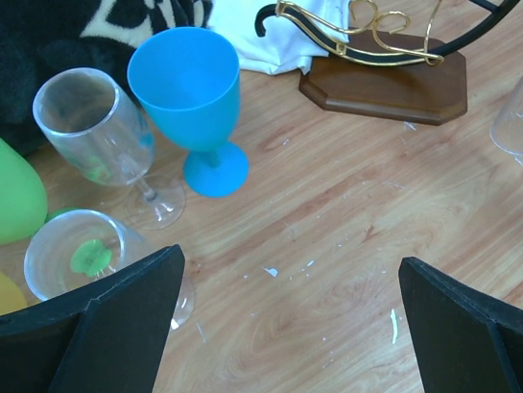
If someone behind the camera can't find the blue goblet, should I say check to the left or right of the green cup?
=> right
Would moving the blue goblet leftward in the camera view bring it horizontally closer to the green cup?
=> yes
If you slide a card upward over the picture from the bottom, which of the blue goblet or the green cup disappears later?
=> the blue goblet
